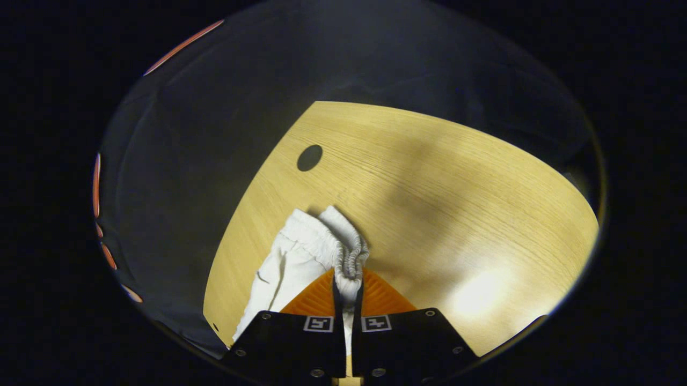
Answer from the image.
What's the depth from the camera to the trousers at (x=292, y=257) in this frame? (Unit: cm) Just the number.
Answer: 20
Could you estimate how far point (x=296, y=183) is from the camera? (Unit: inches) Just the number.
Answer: 11
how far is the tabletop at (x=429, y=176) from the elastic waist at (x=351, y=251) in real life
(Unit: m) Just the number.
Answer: 0.12
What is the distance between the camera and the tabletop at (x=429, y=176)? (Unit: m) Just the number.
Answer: 0.16
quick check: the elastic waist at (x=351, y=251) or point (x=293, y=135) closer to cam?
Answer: elastic waist at (x=351, y=251)
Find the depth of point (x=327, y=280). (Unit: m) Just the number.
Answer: 0.12
